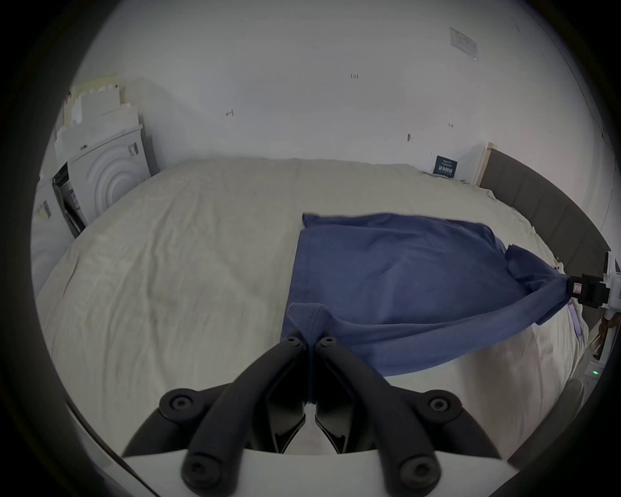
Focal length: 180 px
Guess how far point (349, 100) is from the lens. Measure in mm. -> 700 mm
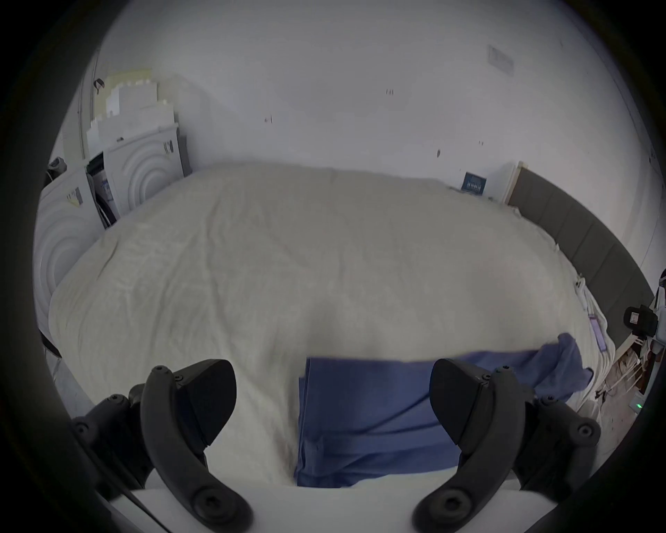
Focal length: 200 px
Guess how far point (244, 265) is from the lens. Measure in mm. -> 348 mm
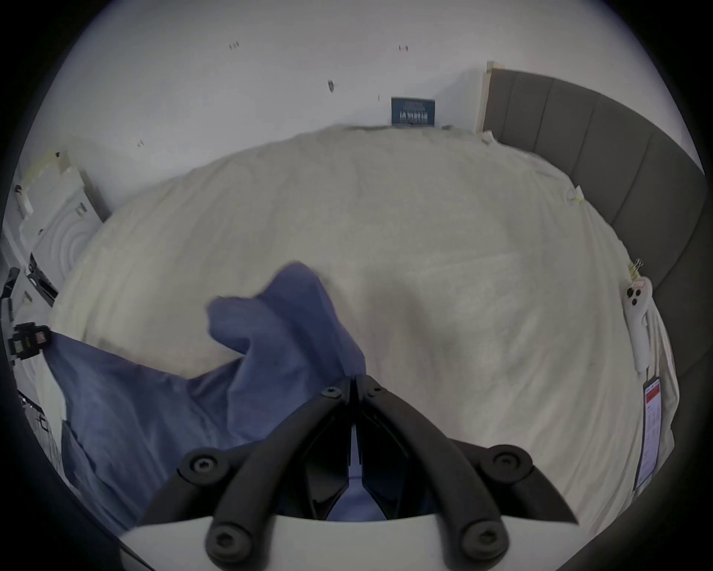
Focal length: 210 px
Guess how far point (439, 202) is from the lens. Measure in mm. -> 260 mm
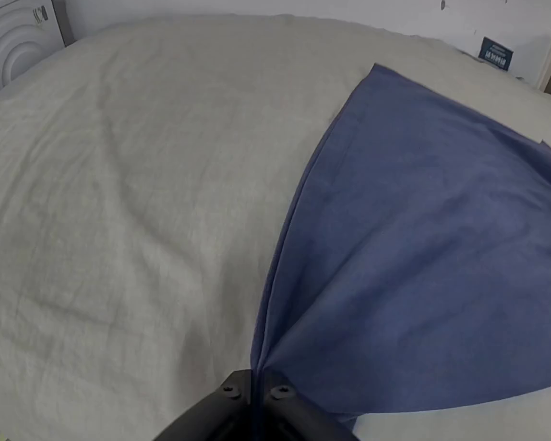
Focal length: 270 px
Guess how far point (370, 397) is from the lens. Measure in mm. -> 117 mm
